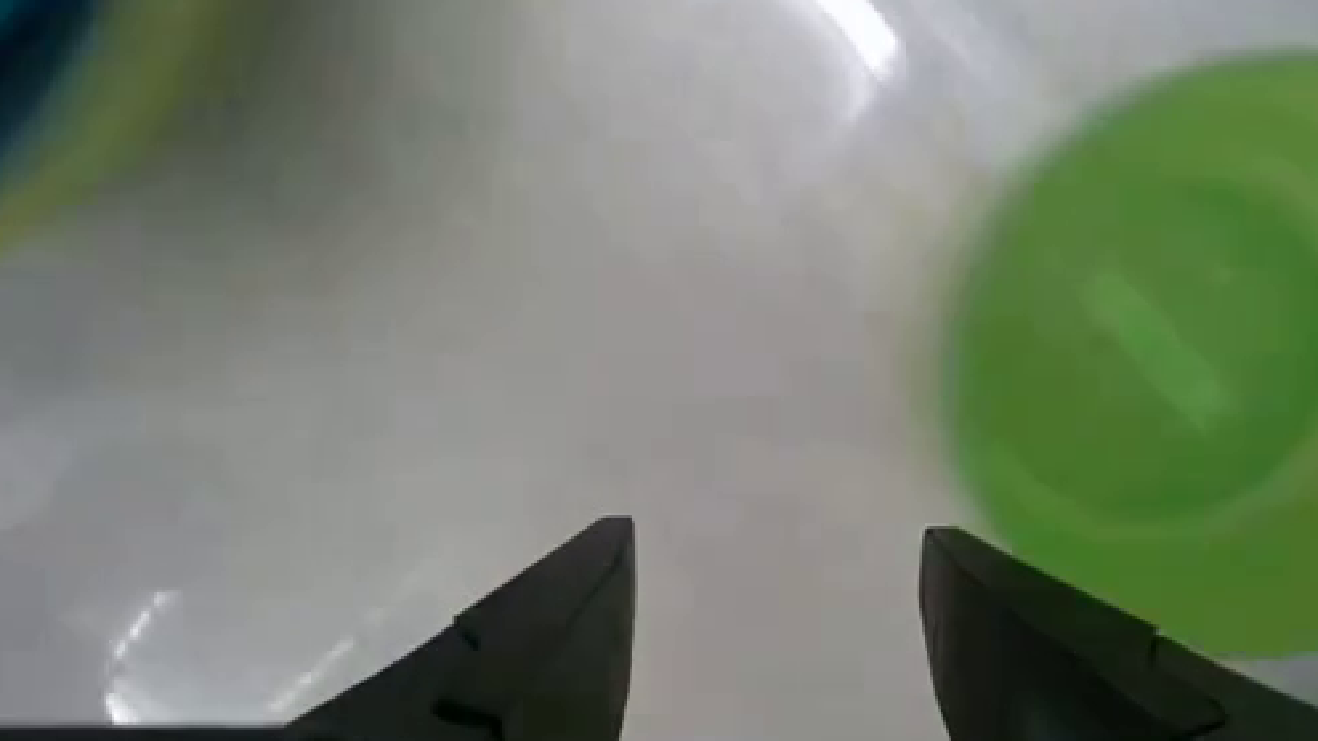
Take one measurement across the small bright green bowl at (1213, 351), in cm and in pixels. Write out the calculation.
Actual size ≈ 13.9 cm
Edge pixels: (1242, 59), (1242, 657)
Size in pixels = 657 − 59 = 598 px
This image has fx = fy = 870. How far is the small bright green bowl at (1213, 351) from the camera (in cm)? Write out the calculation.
Depth = focal length × actual size / size in pixels = 870 × 13.9 / 598 = 20.2 cm
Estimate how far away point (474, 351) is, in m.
0.219
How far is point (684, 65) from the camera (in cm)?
20.8
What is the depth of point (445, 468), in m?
0.221
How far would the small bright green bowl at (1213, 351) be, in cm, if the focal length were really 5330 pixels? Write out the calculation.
Depth = focal length × actual size / size in pixels = 5330 × 13.9 / 598 = 123.9 cm
